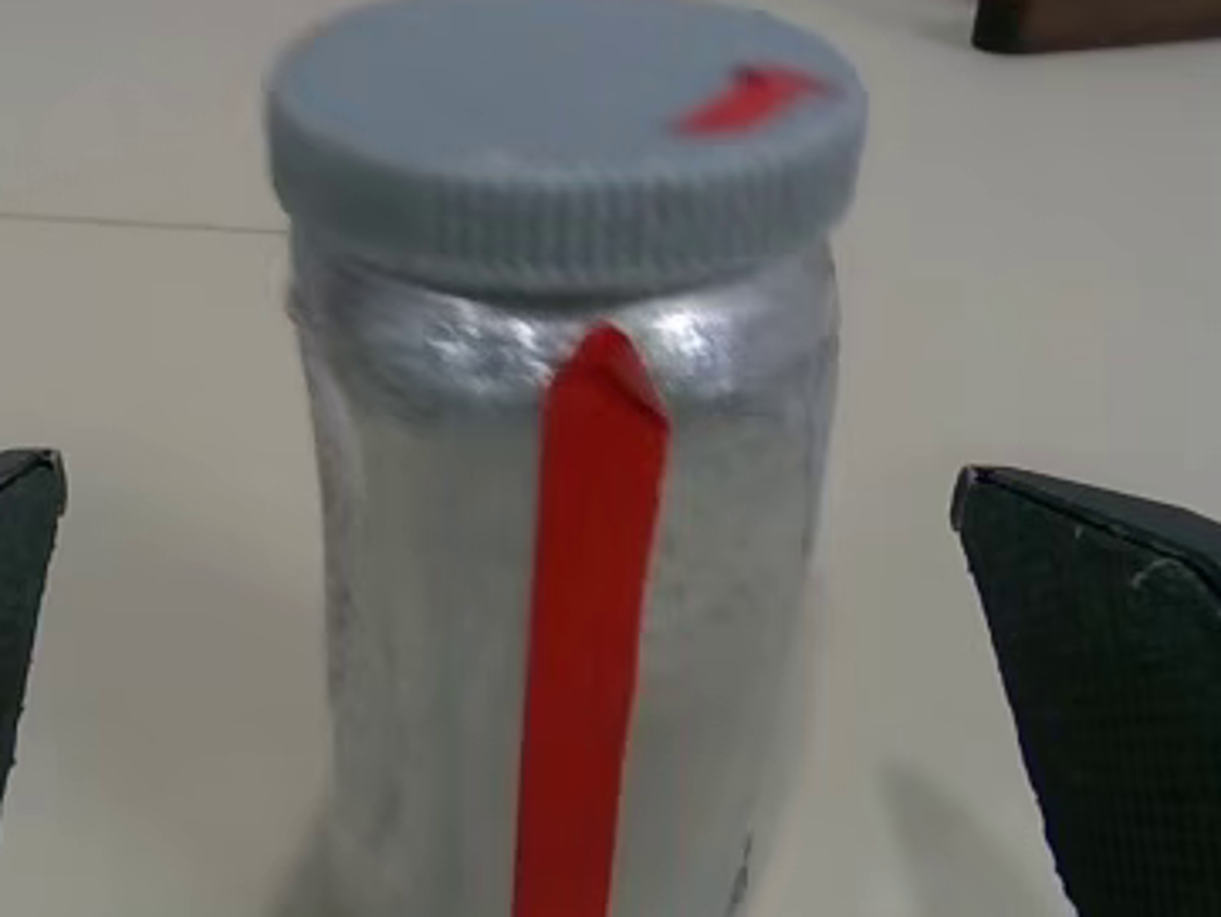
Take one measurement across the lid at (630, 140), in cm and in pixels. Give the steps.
True span ≈ 4.7 cm
Endpoints: (272, 140), (860, 140)
Span in pixels = 860 − 272 = 588 px
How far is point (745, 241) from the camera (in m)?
0.10
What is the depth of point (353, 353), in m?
0.10
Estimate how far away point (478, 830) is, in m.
0.12
